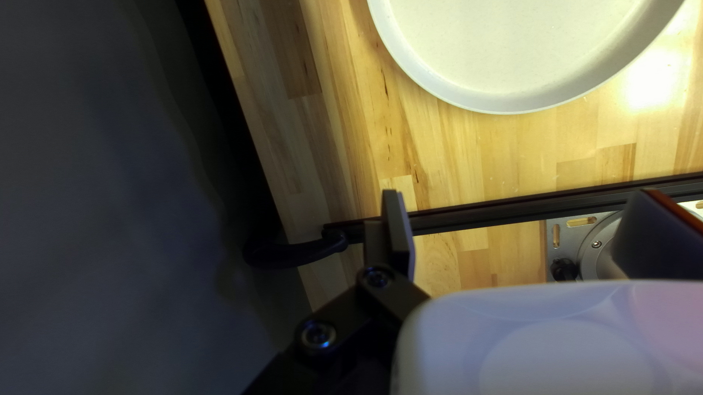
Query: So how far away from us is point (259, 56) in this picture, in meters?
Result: Approximately 0.367 meters.
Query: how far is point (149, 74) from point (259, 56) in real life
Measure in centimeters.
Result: That's roughly 13.4 centimeters.
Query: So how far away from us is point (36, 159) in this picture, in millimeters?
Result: That's 288 millimeters.
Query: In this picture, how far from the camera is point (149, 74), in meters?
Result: Roughly 0.412 meters from the viewpoint.
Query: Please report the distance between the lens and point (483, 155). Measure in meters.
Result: It's roughly 0.387 meters from the lens.
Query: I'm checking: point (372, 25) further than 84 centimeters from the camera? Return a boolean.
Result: false
